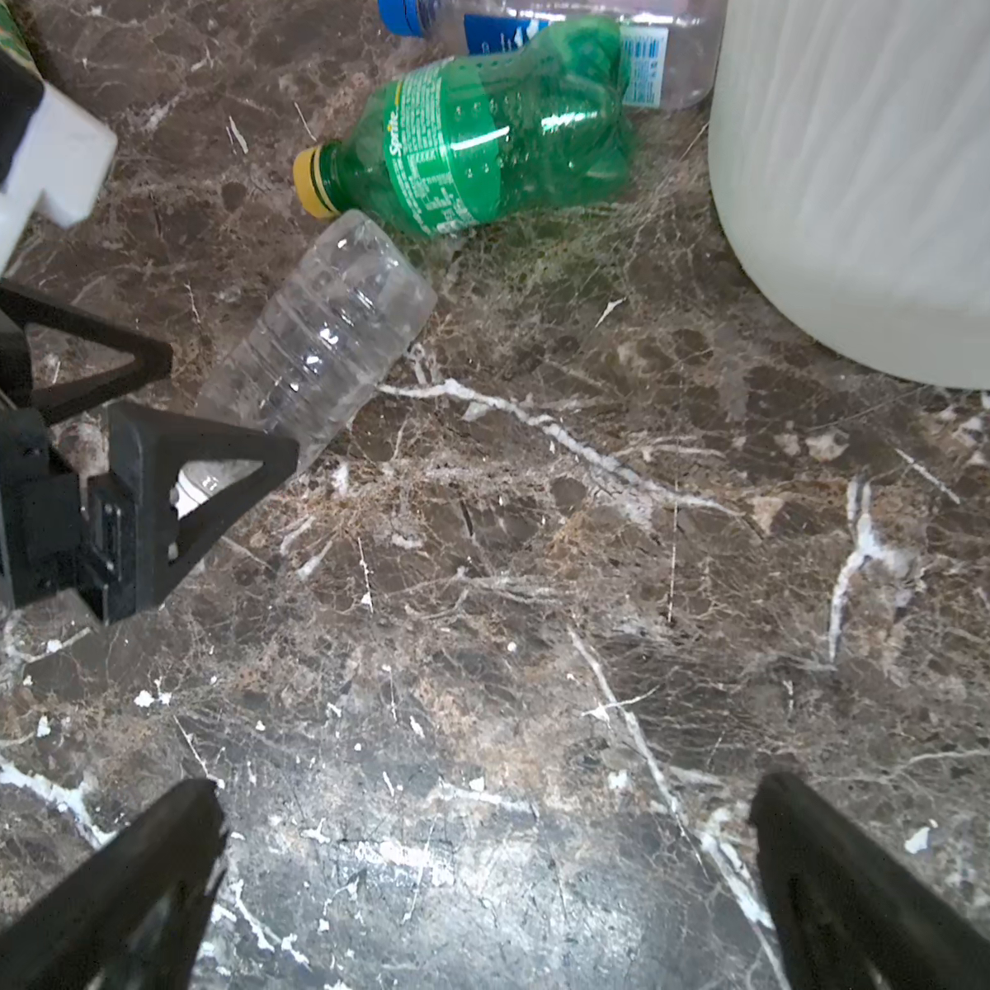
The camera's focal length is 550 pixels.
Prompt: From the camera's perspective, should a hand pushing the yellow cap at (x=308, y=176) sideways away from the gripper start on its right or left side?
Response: right

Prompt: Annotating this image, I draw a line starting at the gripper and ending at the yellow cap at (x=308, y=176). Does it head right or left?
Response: left

